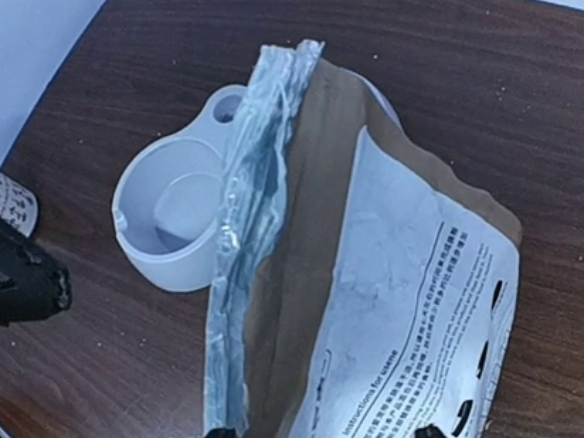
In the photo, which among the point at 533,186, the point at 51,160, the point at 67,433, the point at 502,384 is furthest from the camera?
the point at 51,160

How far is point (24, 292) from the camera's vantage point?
128mm

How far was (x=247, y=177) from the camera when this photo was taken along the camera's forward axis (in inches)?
5.02

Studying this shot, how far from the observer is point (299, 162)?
0.448 ft

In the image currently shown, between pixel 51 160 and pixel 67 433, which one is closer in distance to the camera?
pixel 67 433

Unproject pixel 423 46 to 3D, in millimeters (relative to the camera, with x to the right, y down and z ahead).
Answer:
(142, -188, 488)

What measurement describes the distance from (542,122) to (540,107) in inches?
0.71

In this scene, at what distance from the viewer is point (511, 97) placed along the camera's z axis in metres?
0.436

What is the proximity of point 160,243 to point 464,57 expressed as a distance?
375 millimetres

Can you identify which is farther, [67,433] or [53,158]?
[53,158]

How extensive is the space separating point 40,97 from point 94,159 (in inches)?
8.19

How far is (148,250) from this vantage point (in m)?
0.464

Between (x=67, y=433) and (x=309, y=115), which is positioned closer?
(x=309, y=115)

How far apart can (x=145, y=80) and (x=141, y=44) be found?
76 millimetres

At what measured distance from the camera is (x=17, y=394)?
0.484 meters

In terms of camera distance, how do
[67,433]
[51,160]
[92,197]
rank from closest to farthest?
[67,433] < [92,197] < [51,160]

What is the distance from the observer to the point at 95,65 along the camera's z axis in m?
0.648

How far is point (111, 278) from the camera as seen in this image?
0.499 meters

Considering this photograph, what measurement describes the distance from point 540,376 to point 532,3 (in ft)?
1.331

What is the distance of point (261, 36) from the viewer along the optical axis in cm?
56.4

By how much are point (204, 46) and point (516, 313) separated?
18.95 inches

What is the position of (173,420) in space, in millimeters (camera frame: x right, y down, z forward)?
(-113, 191, 421)

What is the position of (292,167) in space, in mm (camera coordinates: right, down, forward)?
(0, -14, 135)
